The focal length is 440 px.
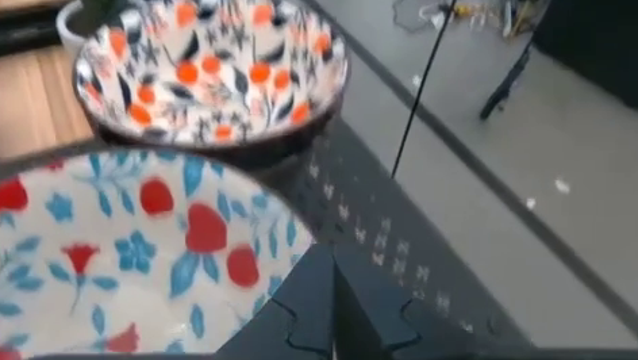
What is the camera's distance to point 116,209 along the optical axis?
142mm

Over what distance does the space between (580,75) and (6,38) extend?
2.320 m

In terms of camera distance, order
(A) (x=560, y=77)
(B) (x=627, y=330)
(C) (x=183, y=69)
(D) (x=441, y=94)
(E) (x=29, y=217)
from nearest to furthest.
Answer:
(E) (x=29, y=217) → (C) (x=183, y=69) → (B) (x=627, y=330) → (D) (x=441, y=94) → (A) (x=560, y=77)

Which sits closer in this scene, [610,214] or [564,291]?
[564,291]

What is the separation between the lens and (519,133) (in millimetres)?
1811

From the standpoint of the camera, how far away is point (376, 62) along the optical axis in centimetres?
205.6

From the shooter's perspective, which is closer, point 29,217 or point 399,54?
point 29,217

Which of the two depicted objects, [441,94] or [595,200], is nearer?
[595,200]

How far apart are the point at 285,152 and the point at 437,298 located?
0.102 meters

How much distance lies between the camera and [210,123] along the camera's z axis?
0.761 ft

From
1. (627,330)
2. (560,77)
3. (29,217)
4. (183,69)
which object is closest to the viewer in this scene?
(29,217)

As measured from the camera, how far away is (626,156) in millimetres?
1794

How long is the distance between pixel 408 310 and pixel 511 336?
0.158m

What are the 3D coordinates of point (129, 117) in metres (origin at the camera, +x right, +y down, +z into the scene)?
(-0.092, -0.030, 0.206)

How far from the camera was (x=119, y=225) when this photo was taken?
0.474ft

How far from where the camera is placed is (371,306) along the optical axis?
2.88 inches

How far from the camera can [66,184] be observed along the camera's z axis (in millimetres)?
132

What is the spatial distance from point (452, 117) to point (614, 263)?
0.760 metres

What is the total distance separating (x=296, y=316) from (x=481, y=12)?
8.799ft

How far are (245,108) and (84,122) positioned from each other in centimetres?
28.3

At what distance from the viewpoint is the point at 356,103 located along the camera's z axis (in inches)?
72.74

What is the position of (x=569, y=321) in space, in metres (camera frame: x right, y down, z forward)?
(0.726, 0.411, 1.305)

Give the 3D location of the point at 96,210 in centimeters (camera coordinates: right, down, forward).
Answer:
(-7.4, 1.0, 14.0)
